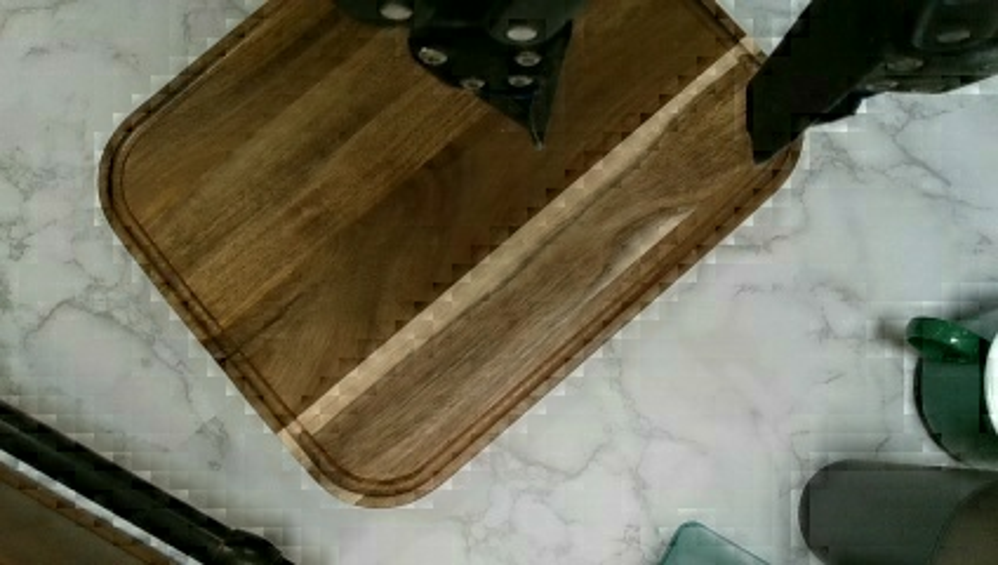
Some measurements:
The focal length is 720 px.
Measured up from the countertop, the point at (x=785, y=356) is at 0 centimetres.
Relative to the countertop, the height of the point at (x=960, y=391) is 3 centimetres.
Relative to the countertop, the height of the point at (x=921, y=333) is 3 centimetres.
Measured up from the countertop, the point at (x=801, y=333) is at 0 centimetres.
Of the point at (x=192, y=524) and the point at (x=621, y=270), the point at (x=621, y=270) is lower.
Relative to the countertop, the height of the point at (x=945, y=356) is 3 centimetres.
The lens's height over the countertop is 47 centimetres.
